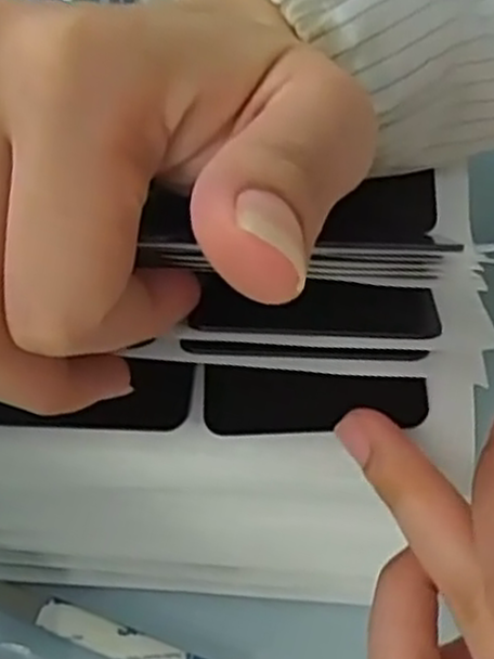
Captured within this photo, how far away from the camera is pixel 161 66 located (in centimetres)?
14.3

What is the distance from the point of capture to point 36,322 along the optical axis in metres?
0.144

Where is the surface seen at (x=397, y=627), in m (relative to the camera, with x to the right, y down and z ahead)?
(0.033, 0.065, 0.173)

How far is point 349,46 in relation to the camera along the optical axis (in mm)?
188

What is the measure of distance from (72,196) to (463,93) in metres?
0.112

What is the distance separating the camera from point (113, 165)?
0.141 m

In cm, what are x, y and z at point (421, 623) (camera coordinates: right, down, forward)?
(3.8, 6.4, 17.4)

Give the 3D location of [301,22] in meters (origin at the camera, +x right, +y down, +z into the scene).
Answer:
(0.012, -0.066, 0.185)

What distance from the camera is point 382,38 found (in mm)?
190

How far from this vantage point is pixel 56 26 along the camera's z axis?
0.450 feet

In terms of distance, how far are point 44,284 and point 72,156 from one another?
0.022m

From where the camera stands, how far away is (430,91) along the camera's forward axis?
0.651ft

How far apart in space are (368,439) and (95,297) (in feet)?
0.253

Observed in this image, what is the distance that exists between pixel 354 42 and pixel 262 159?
7.5cm

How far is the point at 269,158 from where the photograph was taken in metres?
0.127

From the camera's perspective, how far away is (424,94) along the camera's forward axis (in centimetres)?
19.8
